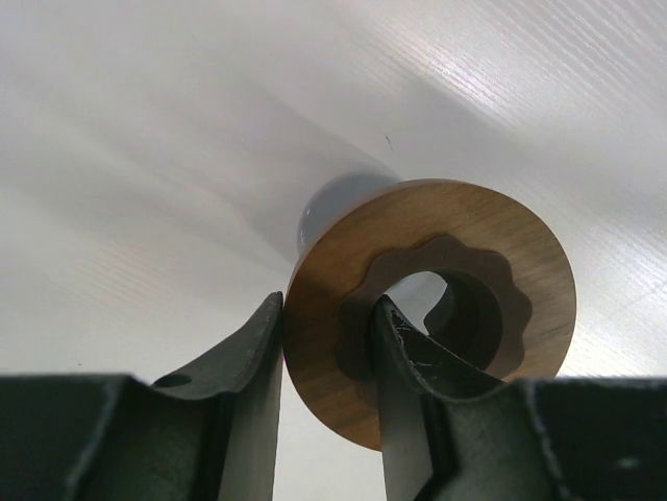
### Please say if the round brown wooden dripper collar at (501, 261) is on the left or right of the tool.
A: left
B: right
B

